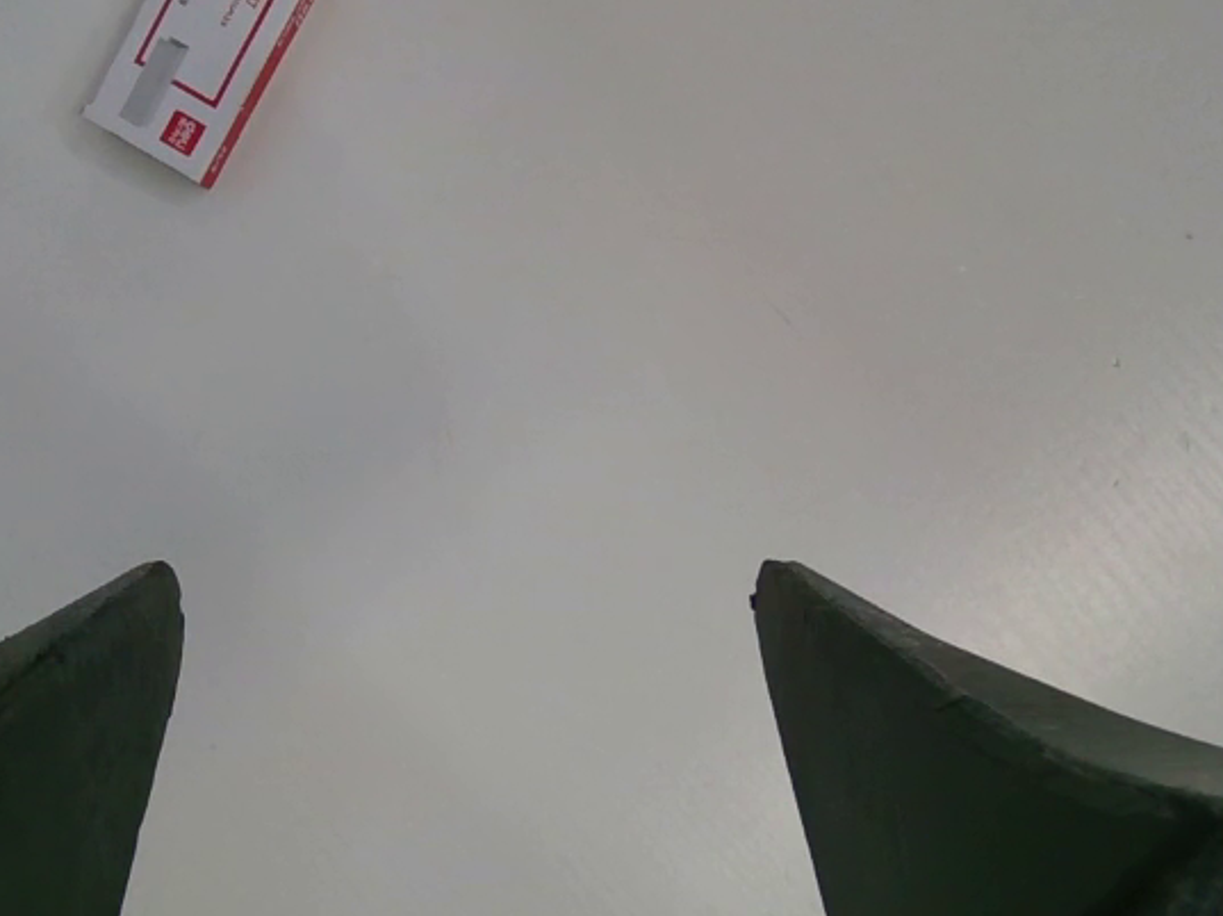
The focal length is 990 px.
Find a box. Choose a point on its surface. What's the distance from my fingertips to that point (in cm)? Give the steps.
Where the fingertips would meet: at (467, 588), depth ≈ 14.9 cm
Box: at (203, 51), depth ≈ 26.9 cm
Forward = object depth − fingertip depth = 26.9 − 14.9 = 12.0 cm
Right of the fingertips ≈ -7.4 cm
Down from the fingertips ≈ -13.3 cm
Distance = √(forward² + right² + down²) = √(12.0² + (-7.4)² + (-13.3)²) = 19.4 cm
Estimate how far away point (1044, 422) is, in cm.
26.2
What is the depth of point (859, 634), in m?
0.112
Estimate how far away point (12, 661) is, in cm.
10.3
